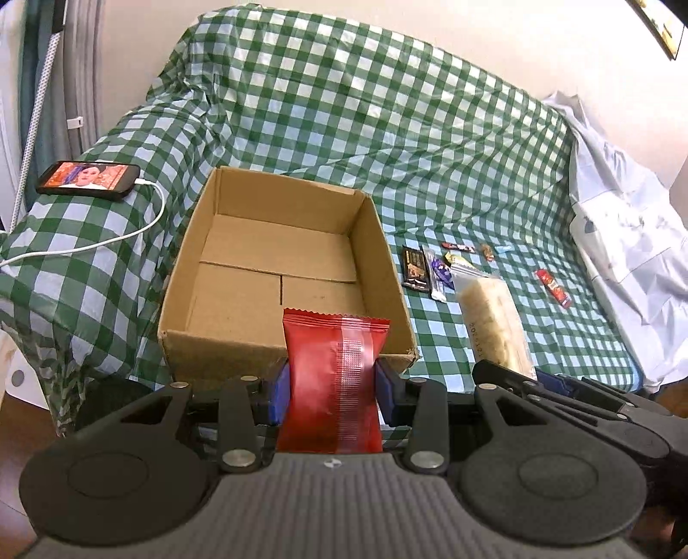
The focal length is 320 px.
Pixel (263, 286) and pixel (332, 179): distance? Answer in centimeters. 35.9 cm.
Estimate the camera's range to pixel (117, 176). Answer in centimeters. 34.2 cm.
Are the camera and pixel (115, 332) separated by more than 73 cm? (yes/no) No.
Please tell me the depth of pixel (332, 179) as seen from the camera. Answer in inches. 28.2 in.
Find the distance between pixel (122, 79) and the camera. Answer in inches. 27.3 in.
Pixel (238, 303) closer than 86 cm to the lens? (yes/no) Yes.
